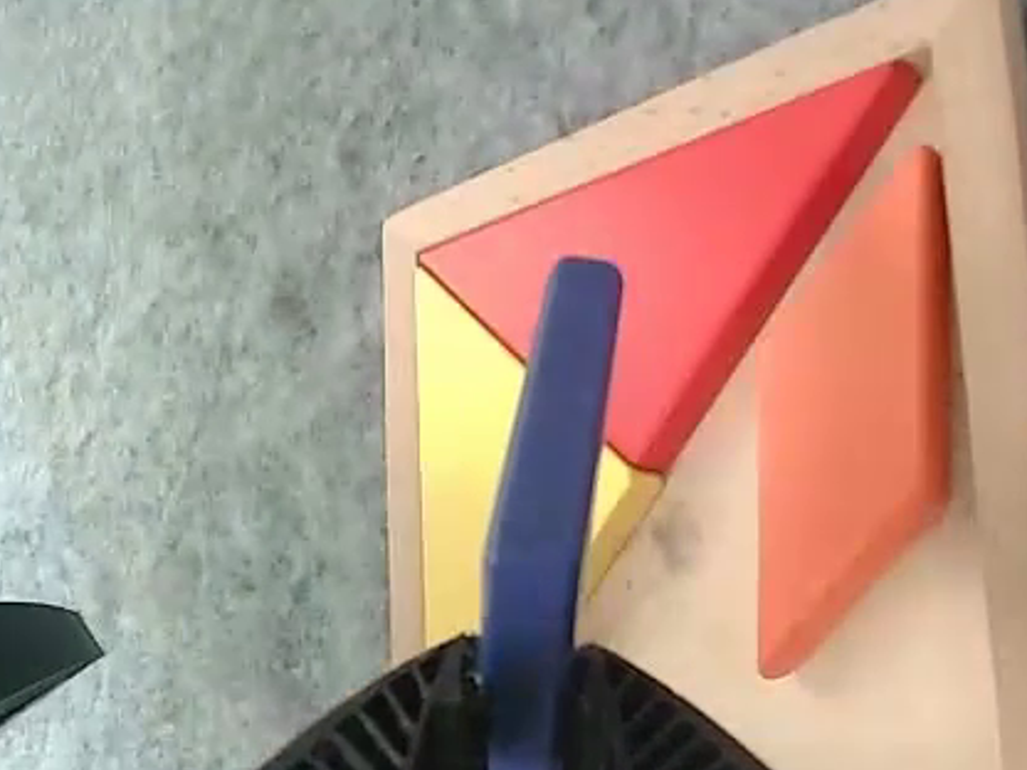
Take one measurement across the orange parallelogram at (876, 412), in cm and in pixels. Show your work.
True size ~ 2.9 cm
Endpoints: (757, 414), (952, 411)
Size in the image = sqrt((952 - 757)**2 + (414 - 411)**2) = 195 px
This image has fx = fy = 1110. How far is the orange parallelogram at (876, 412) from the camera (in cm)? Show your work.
Depth = focal length * true size / size in the image = 1110 * 2.9 / 195 = 16.5 cm
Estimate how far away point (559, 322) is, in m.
0.127
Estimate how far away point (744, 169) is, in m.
0.165
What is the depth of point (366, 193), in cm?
23.9
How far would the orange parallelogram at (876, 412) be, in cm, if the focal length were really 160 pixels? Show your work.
Depth = focal length * true size / size in the image = 160 * 2.9 / 195 = 2.4 cm
